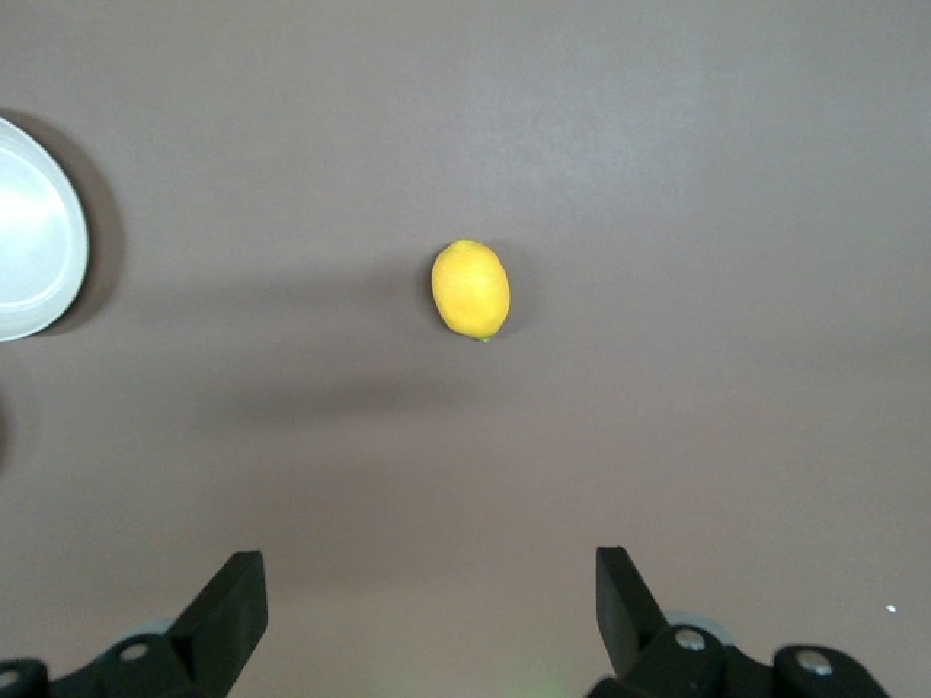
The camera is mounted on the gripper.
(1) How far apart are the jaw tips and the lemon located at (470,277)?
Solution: Approximately 0.30 meters.
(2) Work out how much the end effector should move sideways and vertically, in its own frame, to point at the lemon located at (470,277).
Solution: Right 0.01 meters / up 0.09 meters.
